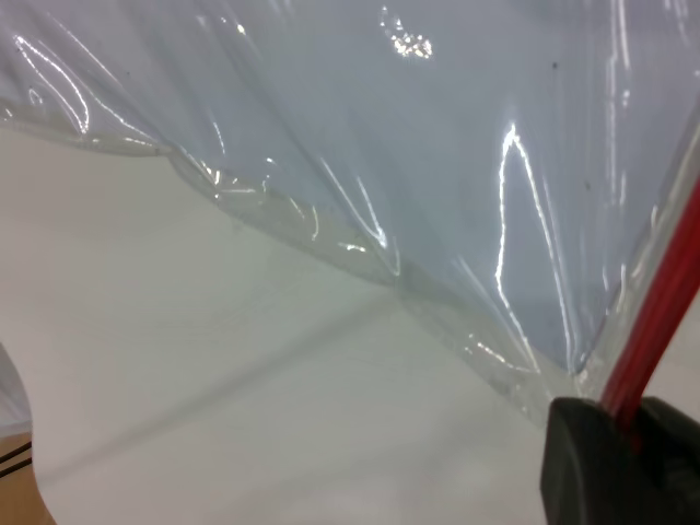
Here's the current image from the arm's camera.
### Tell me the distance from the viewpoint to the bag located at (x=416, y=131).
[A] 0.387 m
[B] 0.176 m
[B]

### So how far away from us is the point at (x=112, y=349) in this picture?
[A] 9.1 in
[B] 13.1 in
[A]

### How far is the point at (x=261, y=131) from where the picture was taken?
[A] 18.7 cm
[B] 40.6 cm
[A]

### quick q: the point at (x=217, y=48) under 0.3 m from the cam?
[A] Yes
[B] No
[A]

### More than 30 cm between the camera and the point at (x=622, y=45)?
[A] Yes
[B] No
[B]

